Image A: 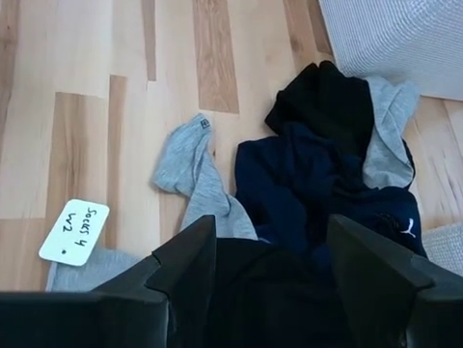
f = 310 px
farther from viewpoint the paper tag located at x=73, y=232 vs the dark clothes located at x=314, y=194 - the dark clothes
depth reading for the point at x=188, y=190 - 285 mm
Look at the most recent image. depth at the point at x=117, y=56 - 309 mm
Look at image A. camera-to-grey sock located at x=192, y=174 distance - 290 mm
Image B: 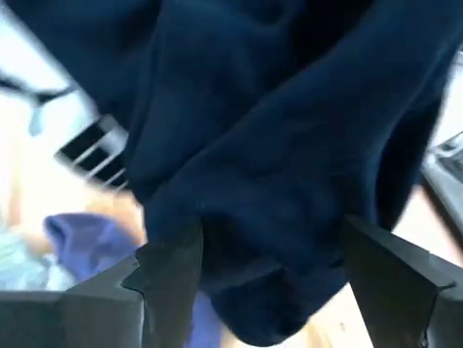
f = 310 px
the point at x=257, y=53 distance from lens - 91 mm
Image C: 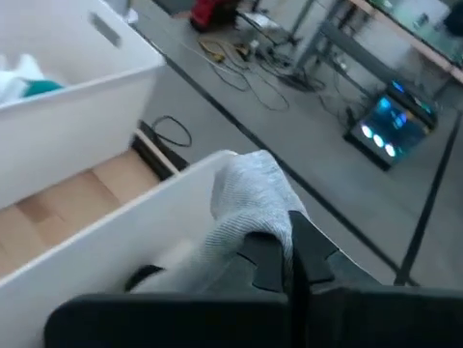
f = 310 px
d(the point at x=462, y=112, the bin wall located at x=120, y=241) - 5637 mm
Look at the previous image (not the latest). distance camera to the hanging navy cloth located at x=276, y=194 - 97 mm
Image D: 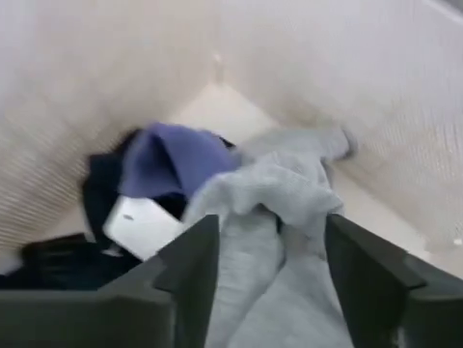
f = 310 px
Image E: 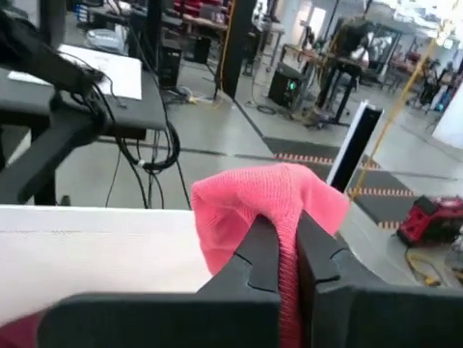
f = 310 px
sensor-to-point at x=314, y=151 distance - 3362 mm
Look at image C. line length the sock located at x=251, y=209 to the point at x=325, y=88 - 3458 mm
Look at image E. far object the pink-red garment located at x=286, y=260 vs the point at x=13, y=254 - the point at x=13, y=254
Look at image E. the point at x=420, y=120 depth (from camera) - 5084 mm
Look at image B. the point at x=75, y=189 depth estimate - 285 mm
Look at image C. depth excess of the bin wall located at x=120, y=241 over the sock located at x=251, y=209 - 264 mm
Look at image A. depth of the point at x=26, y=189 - 243 mm
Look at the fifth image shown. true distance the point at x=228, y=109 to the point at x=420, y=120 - 3414 mm
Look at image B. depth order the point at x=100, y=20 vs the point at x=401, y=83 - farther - the point at x=100, y=20
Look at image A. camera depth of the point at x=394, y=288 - 64 mm
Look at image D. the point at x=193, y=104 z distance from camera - 305 mm
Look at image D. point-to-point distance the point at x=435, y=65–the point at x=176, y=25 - 169 mm
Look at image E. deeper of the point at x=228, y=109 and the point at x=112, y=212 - the point at x=228, y=109
